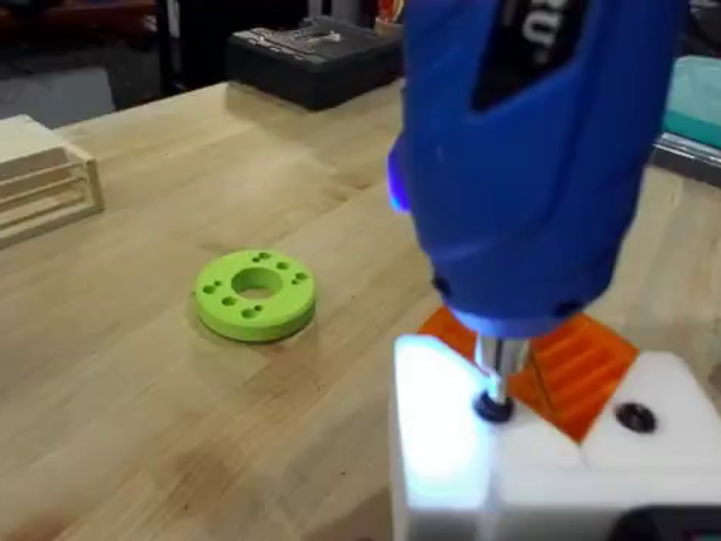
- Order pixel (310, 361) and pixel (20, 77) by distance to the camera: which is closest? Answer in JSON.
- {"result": "pixel (310, 361)"}
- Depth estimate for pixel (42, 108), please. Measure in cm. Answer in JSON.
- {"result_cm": 141.1}
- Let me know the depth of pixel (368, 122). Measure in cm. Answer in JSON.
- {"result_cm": 72.8}
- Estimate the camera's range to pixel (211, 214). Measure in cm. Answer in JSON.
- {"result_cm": 51.0}
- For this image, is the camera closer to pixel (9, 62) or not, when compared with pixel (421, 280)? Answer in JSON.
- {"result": false}
